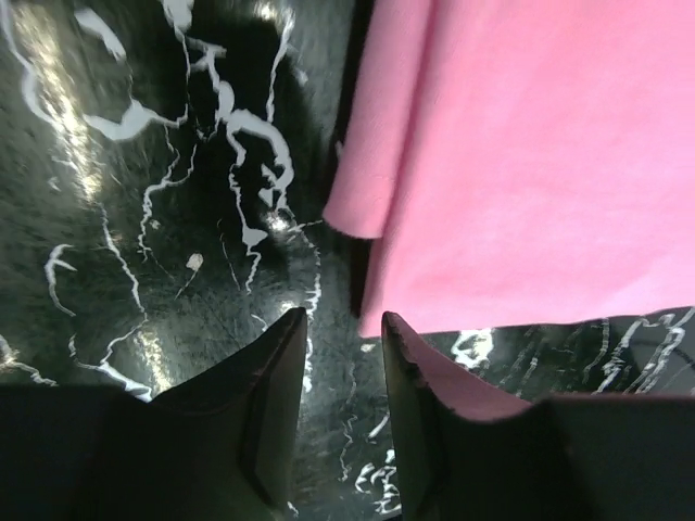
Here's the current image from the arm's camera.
[request] Can you tell me whether pixel (582, 90) or pixel (46, 67) is closer to the camera?
[reply] Pixel (46, 67).
[request] I need to know which of pixel (418, 41) and pixel (346, 233) is farther from the camera.
[reply] Pixel (346, 233).
[request] Let me know the depth of pixel (529, 316).
[reply] Around 187mm.
[request] Checking: how far is pixel (506, 192) from my camera right now?
[reply] Around 144mm.
[request] What's the 3D distance pixel (346, 233) to pixel (582, 90)?
[reply] Around 86mm.
[request] depth from camera for pixel (133, 268)
[reply] Around 135mm.
